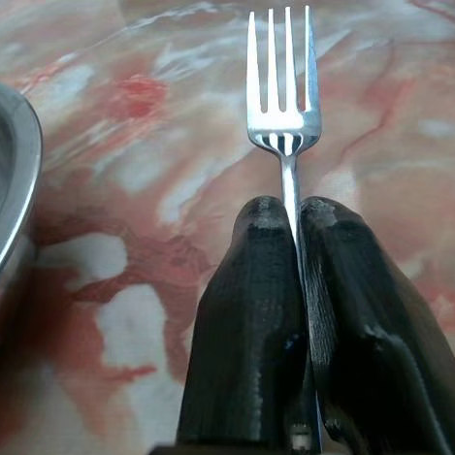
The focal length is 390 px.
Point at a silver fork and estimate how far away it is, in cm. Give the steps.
Pixel: (286, 131)
Edges: (250, 138), (320, 135)
Span in pixels = sqrt((320 - 250)**2 + (138 - 135)**2) = 70 px
True span ~ 2.6 cm
Depth = focal length * true span / span in pixels = 390 * 2.6 / 70 = 14.5 cm
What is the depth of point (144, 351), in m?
0.106
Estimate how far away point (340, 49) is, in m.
0.213
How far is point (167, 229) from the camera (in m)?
0.138
